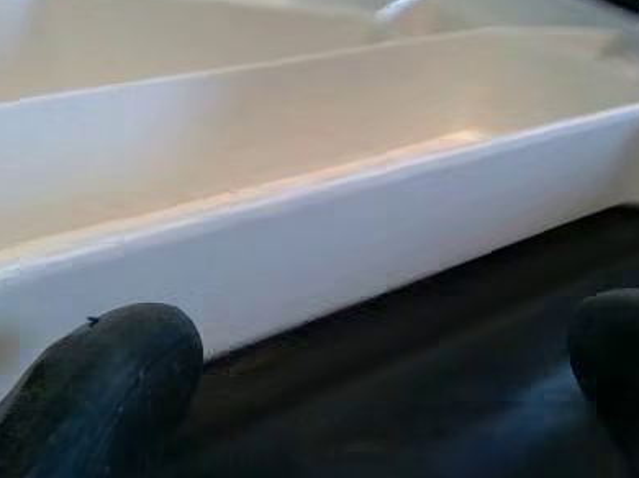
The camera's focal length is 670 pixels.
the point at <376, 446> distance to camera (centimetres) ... 13.6
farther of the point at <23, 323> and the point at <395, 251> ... point at <395, 251>
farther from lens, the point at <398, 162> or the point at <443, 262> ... point at <443, 262>
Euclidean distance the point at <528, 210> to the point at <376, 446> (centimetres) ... 8.3
